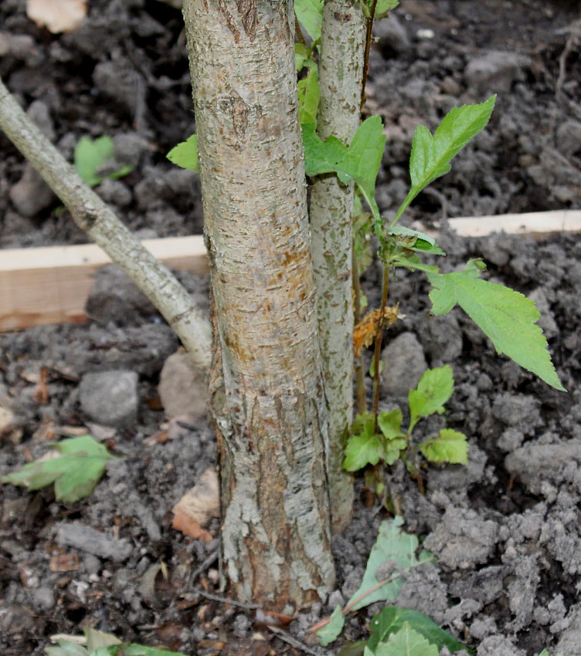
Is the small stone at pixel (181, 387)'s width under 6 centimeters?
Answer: Yes.
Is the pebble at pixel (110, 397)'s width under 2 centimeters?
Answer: No.
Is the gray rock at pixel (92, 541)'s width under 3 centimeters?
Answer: Yes.
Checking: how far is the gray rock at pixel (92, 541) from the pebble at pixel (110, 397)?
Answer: 10.9 centimeters.
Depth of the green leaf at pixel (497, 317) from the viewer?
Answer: 46.3 centimeters.
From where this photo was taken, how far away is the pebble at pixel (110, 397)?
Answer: 68.9 centimeters.
